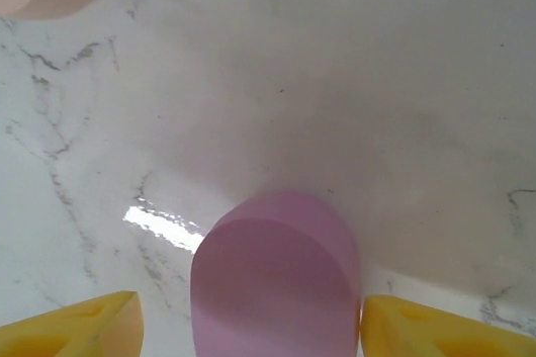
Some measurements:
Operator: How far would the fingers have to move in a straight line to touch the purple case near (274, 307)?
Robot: About 0.7 cm straight-line.
